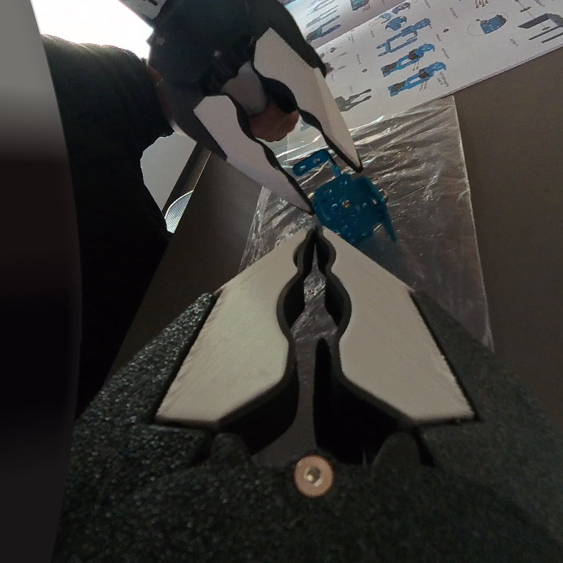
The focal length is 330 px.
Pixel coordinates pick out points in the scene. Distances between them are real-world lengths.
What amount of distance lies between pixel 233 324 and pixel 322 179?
224mm

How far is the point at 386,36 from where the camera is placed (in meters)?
0.344

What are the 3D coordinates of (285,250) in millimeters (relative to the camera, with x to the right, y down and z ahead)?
(2, -11, 115)

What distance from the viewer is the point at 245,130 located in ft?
0.689

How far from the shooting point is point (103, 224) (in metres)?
0.313

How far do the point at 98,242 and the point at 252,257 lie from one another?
13.8 centimetres

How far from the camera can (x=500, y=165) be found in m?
0.200

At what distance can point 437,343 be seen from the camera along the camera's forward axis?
76mm

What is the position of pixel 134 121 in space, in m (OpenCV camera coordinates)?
(-0.156, -0.174, 0.370)

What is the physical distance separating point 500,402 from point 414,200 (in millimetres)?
184

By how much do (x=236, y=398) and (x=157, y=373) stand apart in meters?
0.019

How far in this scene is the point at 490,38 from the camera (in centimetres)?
26.4

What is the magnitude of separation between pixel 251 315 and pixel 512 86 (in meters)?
0.276

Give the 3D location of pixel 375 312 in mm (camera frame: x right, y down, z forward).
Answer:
(25, 8, 87)

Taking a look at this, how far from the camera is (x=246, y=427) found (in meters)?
0.070

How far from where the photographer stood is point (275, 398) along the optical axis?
2.79 inches

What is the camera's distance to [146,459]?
6.2 centimetres
